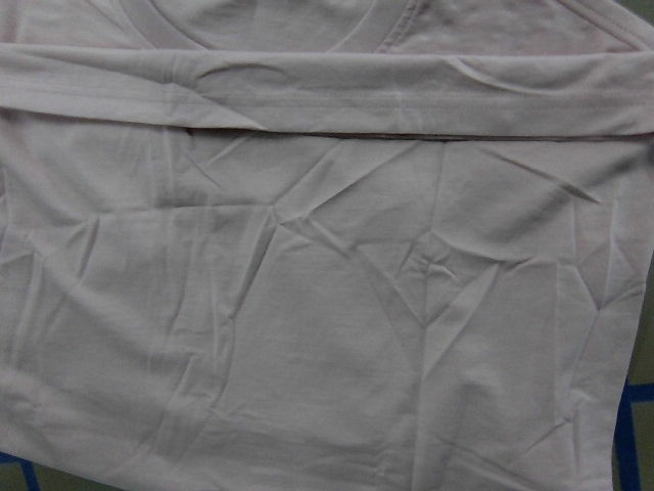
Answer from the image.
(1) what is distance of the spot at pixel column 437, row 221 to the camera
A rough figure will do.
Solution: 26 cm
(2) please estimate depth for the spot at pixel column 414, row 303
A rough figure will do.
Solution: 26 cm
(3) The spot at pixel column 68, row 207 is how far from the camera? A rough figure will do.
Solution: 30 cm
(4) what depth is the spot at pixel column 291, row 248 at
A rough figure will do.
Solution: 27 cm
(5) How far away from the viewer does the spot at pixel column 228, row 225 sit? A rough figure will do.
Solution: 28 cm
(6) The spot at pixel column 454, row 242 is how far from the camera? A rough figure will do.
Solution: 26 cm
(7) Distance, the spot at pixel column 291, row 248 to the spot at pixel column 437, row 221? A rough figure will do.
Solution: 8 cm
